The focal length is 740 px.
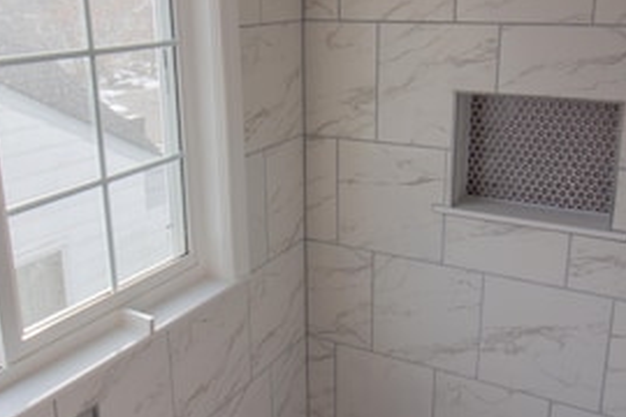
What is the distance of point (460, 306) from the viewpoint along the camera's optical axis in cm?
215

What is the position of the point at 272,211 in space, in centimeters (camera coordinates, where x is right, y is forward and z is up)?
(-12, 213, -1)

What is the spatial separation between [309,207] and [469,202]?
49 cm

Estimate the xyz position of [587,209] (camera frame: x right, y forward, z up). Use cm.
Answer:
(74, 202, 0)

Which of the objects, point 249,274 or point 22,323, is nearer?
point 22,323

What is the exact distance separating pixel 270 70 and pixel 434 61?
44 cm

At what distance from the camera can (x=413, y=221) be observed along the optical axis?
2149 millimetres

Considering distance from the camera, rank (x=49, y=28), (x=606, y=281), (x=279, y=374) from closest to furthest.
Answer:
(x=49, y=28) < (x=606, y=281) < (x=279, y=374)

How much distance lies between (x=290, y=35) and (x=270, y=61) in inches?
5.1

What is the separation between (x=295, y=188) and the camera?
2232 millimetres

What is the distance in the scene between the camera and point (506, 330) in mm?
2107

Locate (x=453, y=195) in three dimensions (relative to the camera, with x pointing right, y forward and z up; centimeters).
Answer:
(39, 209, 4)

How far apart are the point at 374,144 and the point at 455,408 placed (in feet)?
2.75

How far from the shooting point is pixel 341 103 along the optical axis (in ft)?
7.05

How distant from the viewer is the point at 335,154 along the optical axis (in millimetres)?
2206

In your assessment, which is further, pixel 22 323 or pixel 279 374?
pixel 279 374

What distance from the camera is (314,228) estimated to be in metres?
2.31

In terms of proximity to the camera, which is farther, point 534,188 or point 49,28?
point 534,188

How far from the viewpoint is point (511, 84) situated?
75.5 inches

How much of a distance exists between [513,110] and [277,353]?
101 cm

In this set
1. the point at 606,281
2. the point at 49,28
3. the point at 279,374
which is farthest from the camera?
the point at 279,374

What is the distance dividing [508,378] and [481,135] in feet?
2.31

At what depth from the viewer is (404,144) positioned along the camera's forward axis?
2.10 meters
